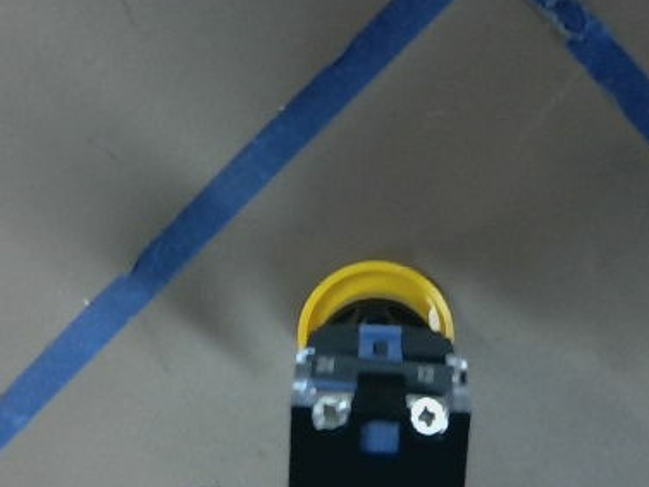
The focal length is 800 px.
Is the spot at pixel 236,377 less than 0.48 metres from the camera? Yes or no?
yes
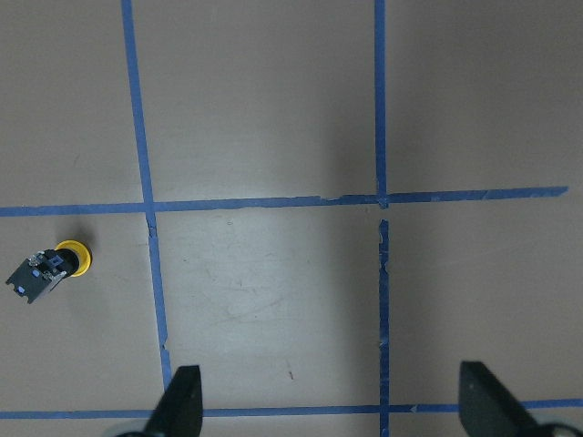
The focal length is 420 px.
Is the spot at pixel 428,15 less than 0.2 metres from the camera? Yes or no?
no
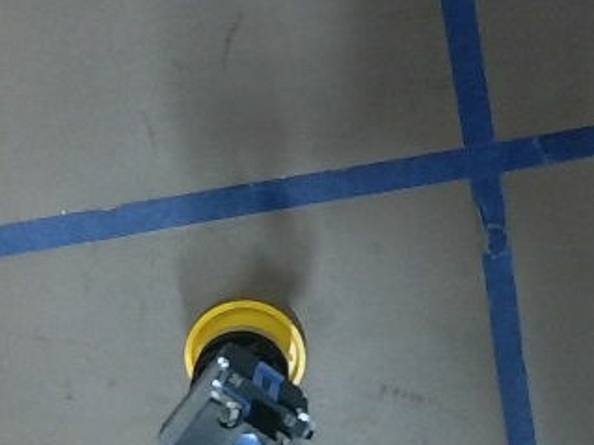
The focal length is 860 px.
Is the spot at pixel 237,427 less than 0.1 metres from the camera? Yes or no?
no
